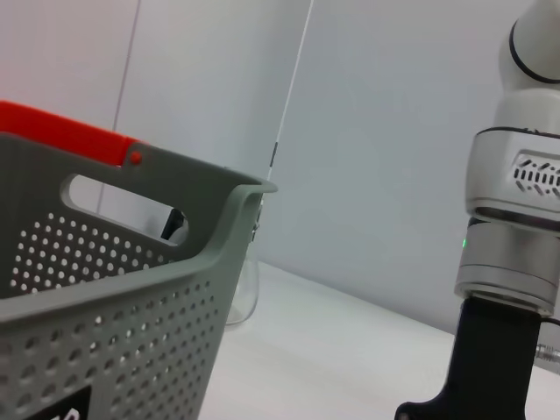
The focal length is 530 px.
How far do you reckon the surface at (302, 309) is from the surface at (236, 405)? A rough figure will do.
29 cm
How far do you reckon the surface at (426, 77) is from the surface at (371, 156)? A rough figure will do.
14 cm
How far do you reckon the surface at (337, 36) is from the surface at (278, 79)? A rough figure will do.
12 cm
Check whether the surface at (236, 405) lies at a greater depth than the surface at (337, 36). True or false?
false
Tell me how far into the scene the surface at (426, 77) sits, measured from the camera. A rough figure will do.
81 cm
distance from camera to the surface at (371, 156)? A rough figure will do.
85 cm
